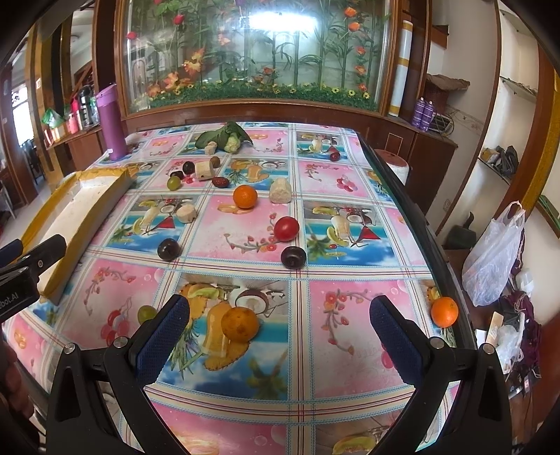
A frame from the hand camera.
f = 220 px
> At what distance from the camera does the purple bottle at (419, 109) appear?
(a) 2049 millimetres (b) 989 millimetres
(b) 989 millimetres
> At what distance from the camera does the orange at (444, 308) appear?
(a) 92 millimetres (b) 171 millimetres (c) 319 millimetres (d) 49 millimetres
(b) 171 millimetres
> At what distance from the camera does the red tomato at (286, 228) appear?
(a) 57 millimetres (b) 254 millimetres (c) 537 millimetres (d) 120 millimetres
(b) 254 millimetres
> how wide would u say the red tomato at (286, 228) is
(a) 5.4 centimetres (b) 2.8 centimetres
(b) 2.8 centimetres
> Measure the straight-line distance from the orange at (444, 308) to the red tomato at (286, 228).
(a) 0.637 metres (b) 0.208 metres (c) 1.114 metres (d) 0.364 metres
(b) 0.208 metres
